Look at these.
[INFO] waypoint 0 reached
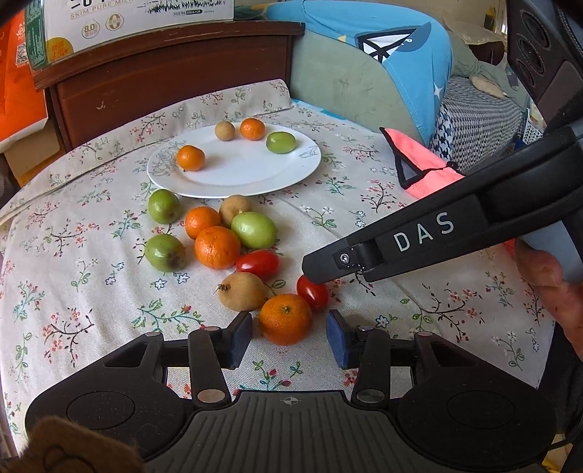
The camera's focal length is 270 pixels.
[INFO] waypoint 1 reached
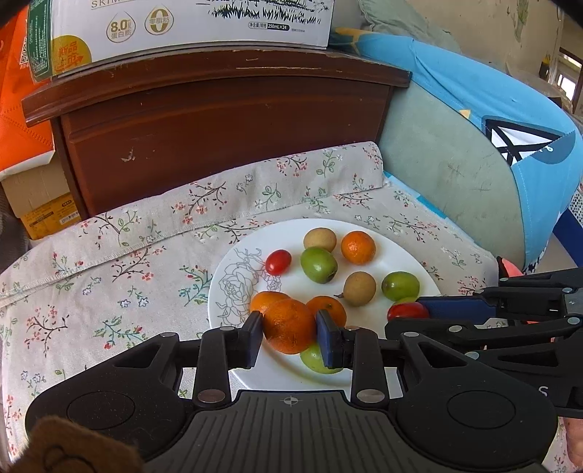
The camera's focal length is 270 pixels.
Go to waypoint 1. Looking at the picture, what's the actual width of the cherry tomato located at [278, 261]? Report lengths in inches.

Approx. 0.8 inches.

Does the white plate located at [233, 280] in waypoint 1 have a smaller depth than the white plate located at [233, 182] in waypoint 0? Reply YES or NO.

YES.

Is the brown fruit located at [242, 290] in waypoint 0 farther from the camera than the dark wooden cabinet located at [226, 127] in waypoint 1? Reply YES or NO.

NO.

